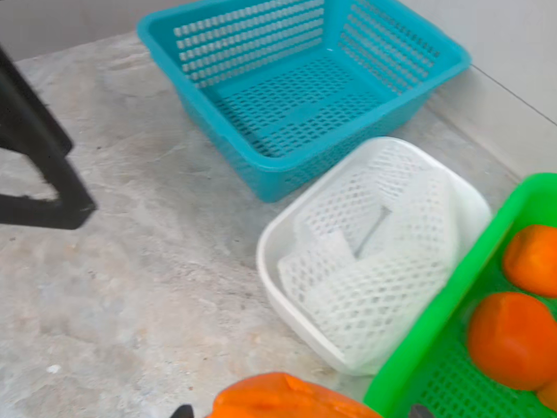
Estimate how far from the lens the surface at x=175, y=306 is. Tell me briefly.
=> Estimated at 34.9 cm.
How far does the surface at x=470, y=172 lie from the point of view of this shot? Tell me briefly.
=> About 49.8 cm.
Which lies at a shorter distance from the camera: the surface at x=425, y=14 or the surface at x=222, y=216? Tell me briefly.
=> The surface at x=222, y=216 is closest.
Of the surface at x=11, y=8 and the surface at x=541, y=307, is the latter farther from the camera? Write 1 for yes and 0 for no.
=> 0
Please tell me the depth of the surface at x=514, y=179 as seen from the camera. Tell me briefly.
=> Around 49.9 cm.
